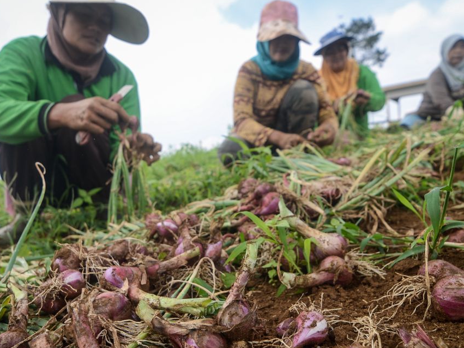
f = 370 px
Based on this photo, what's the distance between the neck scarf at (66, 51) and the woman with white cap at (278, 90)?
approximately 1.1 m
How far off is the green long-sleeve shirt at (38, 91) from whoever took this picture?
approximately 1.5 m
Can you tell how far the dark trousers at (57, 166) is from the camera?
approximately 1.5 m
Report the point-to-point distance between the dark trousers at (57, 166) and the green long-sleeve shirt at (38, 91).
approximately 0.3 m
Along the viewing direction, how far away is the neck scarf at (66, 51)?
approximately 1.5 m
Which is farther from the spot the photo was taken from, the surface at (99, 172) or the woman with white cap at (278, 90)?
the woman with white cap at (278, 90)
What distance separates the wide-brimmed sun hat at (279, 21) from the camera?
approximately 2.0 m
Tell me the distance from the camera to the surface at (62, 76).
approximately 1.5 m
